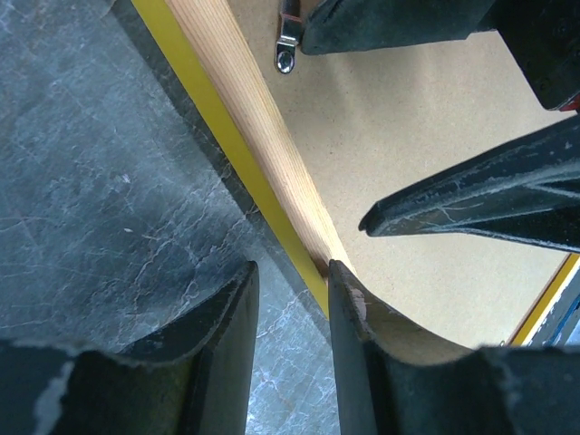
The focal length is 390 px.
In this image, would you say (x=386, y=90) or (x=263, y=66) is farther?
(x=386, y=90)

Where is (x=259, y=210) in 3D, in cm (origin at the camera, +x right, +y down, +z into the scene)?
(-1.1, -0.3, 14.7)

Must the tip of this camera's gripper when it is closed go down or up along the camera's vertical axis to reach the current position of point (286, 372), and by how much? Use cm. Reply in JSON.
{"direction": "down", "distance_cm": 5.4}

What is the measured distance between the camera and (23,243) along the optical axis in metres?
0.10

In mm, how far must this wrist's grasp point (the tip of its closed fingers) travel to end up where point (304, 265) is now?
7

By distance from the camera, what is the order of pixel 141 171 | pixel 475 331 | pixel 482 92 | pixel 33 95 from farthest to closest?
pixel 475 331
pixel 482 92
pixel 141 171
pixel 33 95

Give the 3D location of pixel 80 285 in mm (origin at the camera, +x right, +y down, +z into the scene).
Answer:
(-61, 20, 115)

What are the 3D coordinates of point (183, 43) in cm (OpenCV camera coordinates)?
(-2.7, -4.4, 9.8)

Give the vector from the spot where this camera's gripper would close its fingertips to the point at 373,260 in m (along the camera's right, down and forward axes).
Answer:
(0.039, 0.001, 0.036)

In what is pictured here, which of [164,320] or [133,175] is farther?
[164,320]

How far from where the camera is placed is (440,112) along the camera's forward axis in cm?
18.6

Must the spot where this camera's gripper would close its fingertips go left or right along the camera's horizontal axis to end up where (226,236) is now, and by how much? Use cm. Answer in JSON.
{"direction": "left", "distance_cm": 2.3}

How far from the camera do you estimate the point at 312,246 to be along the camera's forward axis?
141 millimetres

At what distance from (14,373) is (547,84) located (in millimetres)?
157

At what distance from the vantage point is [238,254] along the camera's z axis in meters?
0.15

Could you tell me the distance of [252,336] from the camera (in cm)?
12.1

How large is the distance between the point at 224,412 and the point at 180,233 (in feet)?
0.22

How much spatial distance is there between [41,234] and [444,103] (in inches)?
6.80

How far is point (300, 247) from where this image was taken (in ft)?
0.47

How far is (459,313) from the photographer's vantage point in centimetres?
26.0

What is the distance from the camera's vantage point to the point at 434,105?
181 millimetres

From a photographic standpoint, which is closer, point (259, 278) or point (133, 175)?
point (133, 175)

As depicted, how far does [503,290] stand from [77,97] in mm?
308

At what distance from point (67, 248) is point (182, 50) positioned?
0.06 meters

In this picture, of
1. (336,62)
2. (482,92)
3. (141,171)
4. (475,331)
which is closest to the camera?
(141,171)

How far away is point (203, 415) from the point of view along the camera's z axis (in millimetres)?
60
